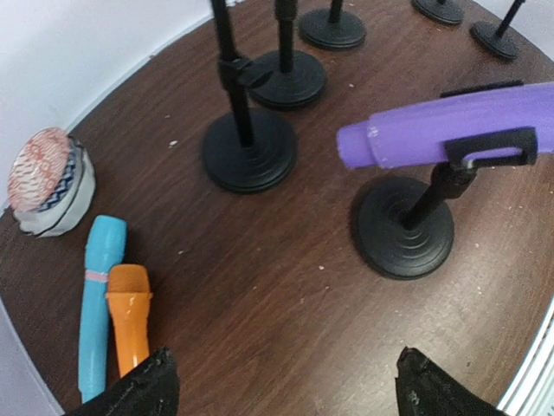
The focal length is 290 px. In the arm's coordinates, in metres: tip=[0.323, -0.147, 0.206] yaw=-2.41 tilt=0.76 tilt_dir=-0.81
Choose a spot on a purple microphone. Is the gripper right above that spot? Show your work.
Purple microphone: at (441, 130)
Going straight down, the gripper lands at: (293, 335)
Error right in the image: about 0.069 m
Error up in the image: about 0.094 m
Image right, in the arm's axes = (cos(yaw), sin(yaw)) = (cos(-2.41), sin(-2.41)) = (-0.744, -0.668)
Image up, in the arm's axes = (-sin(yaw), cos(yaw)) = (0.668, -0.744)
Move = error right * image right + error up * image up = 0.069 * (-0.744, -0.668) + 0.094 * (0.668, -0.744) = (0.011, -0.116) m
Target = tip + move = (0.323, -0.147) + (0.011, -0.116) = (0.334, -0.263) m
Distance to move = sqrt(0.011^2 + (-0.116)^2) = 0.117 m
Lined up (within 0.02 m)? 0.117 >= 0.02, so no
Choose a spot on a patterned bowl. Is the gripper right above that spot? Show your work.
Patterned bowl: at (48, 178)
Going straight down, the gripper lands at: (293, 335)
Error right in the image: about -0.311 m
Error up in the image: about 0.161 m
Image right, in the arm's axes = (cos(yaw), sin(yaw)) = (cos(-2.41), sin(-2.41)) = (-0.744, -0.668)
Image up, in the arm's axes = (-sin(yaw), cos(yaw)) = (0.668, -0.744)
Move = error right * image right + error up * image up = -0.311 * (-0.744, -0.668) + 0.161 * (0.668, -0.744) = (0.339, 0.088) m
Target = tip + move = (0.323, -0.147) + (0.339, 0.088) = (0.662, -0.059) m
Distance to move = sqrt(0.339^2 + 0.088^2) = 0.350 m
Lined up (within 0.02 m)? 0.350 >= 0.02, so no
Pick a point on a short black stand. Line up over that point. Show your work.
Short black stand: at (404, 227)
Going straight down, the gripper lands at: (293, 335)
Error right in the image: about 0.118 m
Error up in the image: about 0.105 m
Image right, in the arm's axes = (cos(yaw), sin(yaw)) = (cos(-2.41), sin(-2.41)) = (-0.744, -0.668)
Image up, in the arm's axes = (-sin(yaw), cos(yaw)) = (0.668, -0.744)
Move = error right * image right + error up * image up = 0.118 * (-0.744, -0.668) + 0.105 * (0.668, -0.744) = (-0.018, -0.157) m
Target = tip + move = (0.323, -0.147) + (-0.018, -0.157) = (0.305, -0.304) m
Distance to move = sqrt((-0.018)^2 + (-0.157)^2) = 0.158 m
Lined up before moving (within 0.02 m)? 0.158 >= 0.02, so no
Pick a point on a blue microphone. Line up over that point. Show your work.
Blue microphone: at (97, 303)
Going straight down, the gripper lands at: (293, 335)
Error right in the image: about -0.205 m
Error up in the image: about 0.017 m
Image right, in the arm's axes = (cos(yaw), sin(yaw)) = (cos(-2.41), sin(-2.41)) = (-0.744, -0.668)
Image up, in the arm's axes = (-sin(yaw), cos(yaw)) = (0.668, -0.744)
Move = error right * image right + error up * image up = -0.205 * (-0.744, -0.668) + 0.017 * (0.668, -0.744) = (0.164, 0.124) m
Target = tip + move = (0.323, -0.147) + (0.164, 0.124) = (0.487, -0.023) m
Distance to move = sqrt(0.164^2 + 0.124^2) = 0.206 m
Lined up before moving (within 0.02 m)? 0.206 >= 0.02, so no
